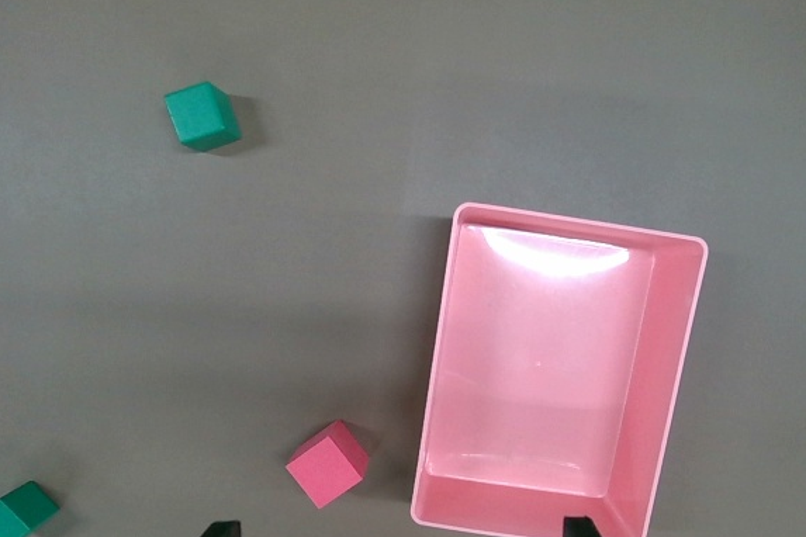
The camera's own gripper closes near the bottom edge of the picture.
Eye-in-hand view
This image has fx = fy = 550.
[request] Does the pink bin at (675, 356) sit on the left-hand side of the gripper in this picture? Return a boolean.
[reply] False
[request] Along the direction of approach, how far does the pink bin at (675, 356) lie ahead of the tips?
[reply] ~366 mm.
